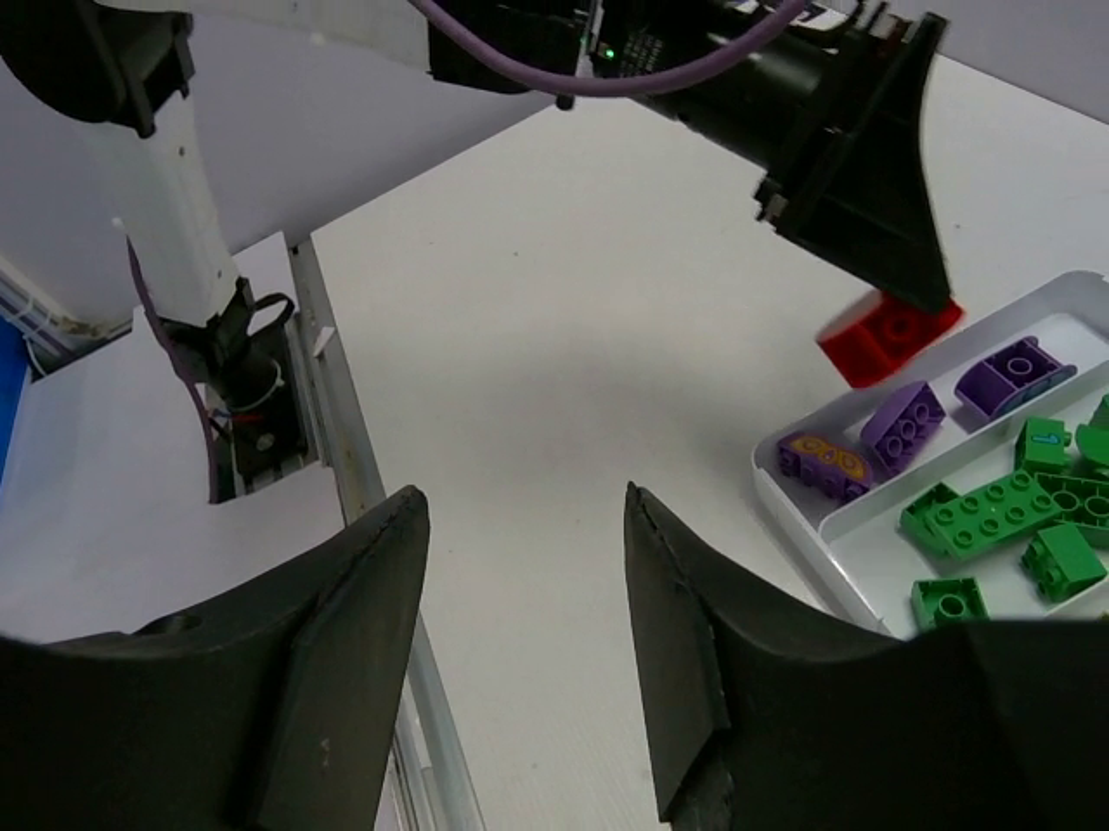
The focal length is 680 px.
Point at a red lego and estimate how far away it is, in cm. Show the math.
Location: (879, 333)
Endpoints: (865, 297), (914, 358)
Size in the image = sqrt((914 - 865)^2 + (358 - 297)^2) = 78 px
Physical size ≈ 3.9 cm
Distance = focal length * physical size / size in the image = 680 * 3.9 / 78 = 34.0 cm
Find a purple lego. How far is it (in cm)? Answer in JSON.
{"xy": [910, 416], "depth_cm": 44.8}
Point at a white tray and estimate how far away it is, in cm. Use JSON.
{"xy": [853, 544], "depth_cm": 43.2}
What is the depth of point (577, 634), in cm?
45.5
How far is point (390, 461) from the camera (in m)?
0.600
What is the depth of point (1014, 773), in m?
0.030
